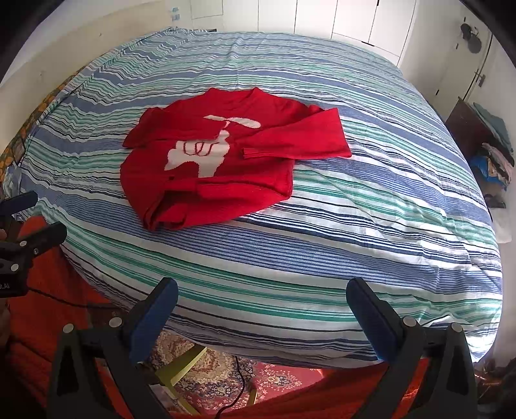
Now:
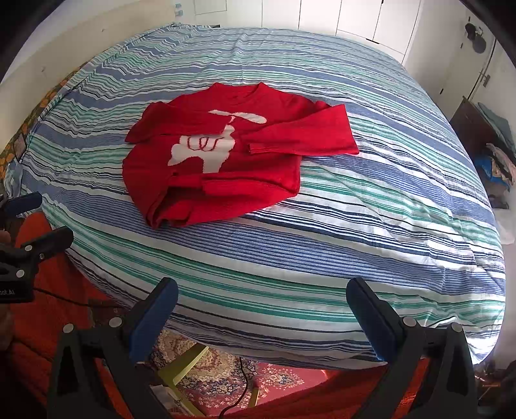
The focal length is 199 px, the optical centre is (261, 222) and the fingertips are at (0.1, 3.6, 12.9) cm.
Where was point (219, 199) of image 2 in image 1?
[214, 202]
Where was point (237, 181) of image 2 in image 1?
[231, 185]
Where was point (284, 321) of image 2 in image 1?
[277, 320]
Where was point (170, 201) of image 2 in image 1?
[166, 205]
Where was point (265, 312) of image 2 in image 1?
[258, 311]
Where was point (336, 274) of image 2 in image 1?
[327, 274]
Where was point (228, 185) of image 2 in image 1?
[222, 188]
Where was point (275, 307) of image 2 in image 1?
[268, 306]
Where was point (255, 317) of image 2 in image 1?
[249, 316]
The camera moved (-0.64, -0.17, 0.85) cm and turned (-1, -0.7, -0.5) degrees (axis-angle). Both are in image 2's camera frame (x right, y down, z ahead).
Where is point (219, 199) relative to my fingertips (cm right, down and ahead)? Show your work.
In image 1: (214, 202)
Lens distortion: small
Corrected for the turn = (214, 202) rotated by (1, 0.7, 0.5) degrees = (217, 198)
Disparity in x = 217 - 219 = -2 px, too small to triangulate
Depth by eye ≈ 29.1 cm
Right of the camera = (x - centre x) × depth / focal length = (219 - 261) × 29.1 / 199 = -6.1 cm
Down from the camera = (y - centre y) × depth / focal length = (199 - 222) × 29.1 / 199 = -3.4 cm
From the fingertips = (right, down, depth) - fingertips = (-6.1, -3.4, 29.1) - (0.1, 3.6, 12.9) = (-6.2, -7.0, 16.2) cm
Is that point where the fingertips would close? no
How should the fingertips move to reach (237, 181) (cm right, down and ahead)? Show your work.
In image 1: (231, 185)
Lens distortion: small
Corrected for the turn = (231, 185) rotated by (1, 0.7, 0.5) degrees = (234, 181)
Disparity in x = 234 - 237 = -3 px, too small to triangulate
Depth by eye ≈ 29.4 cm
Right of the camera = (x - centre x) × depth / focal length = (237 - 261) × 29.4 / 199 = -3.5 cm
Down from the camera = (y - centre y) × depth / focal length = (181 - 222) × 29.4 / 199 = -6.1 cm
From the fingertips = (right, down, depth) - fingertips = (-3.5, -6.1, 29.4) - (0.1, 3.6, 12.9) = (-3.6, -9.7, 16.5) cm
Is that point where the fingertips would close? no
